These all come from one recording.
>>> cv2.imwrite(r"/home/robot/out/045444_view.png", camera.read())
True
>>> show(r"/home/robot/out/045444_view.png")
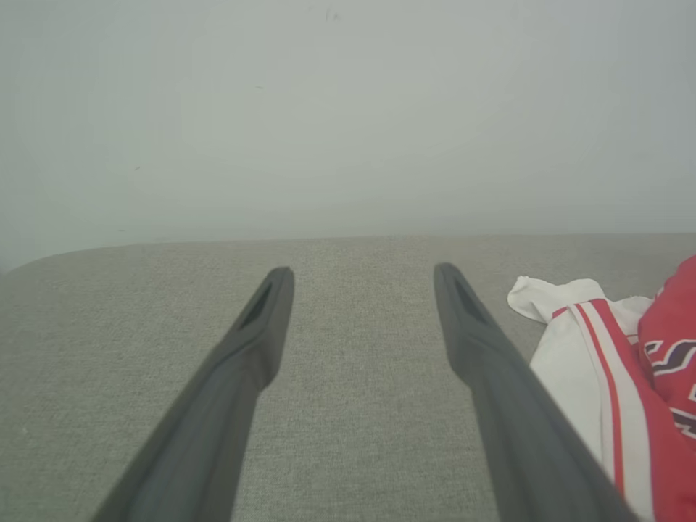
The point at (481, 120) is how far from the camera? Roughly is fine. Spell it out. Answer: Fifty-four centimetres
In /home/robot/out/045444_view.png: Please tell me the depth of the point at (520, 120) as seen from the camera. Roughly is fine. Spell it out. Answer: Fifty-four centimetres
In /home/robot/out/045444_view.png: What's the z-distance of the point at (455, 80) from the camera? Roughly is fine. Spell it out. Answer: Fifty-one centimetres
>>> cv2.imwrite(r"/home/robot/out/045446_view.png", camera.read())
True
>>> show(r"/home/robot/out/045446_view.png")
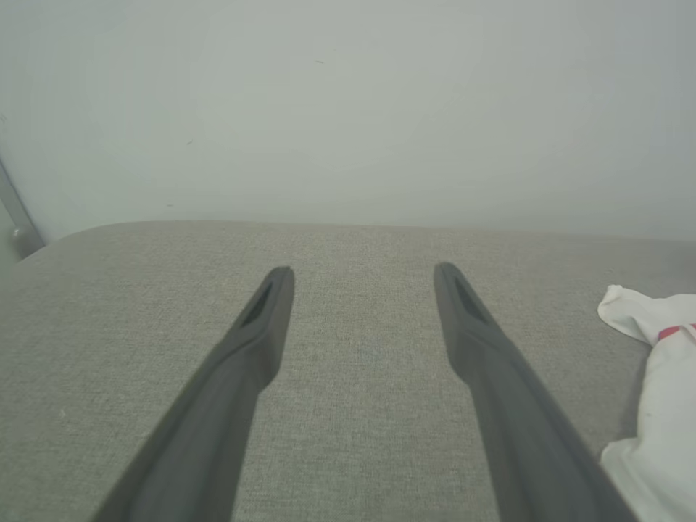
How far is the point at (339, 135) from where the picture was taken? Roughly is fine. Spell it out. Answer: Fifty-three centimetres
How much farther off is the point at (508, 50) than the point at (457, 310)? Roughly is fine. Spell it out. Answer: Thirty-six centimetres
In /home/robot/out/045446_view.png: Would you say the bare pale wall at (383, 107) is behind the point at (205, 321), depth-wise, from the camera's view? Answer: Yes
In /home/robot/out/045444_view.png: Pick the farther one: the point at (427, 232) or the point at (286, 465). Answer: The point at (427, 232)
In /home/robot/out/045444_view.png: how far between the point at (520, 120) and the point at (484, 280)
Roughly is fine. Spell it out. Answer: Thirty-four centimetres
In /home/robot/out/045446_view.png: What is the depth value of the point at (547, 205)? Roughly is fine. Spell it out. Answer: Fifty-six centimetres
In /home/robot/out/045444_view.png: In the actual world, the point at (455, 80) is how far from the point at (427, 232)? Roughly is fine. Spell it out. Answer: Twenty-six centimetres
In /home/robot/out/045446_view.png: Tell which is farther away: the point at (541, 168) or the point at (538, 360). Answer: The point at (541, 168)
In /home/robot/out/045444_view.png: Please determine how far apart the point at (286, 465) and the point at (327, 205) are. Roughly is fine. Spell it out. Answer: Forty-six centimetres
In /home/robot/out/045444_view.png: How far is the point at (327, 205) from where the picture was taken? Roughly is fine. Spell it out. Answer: Sixty-two centimetres
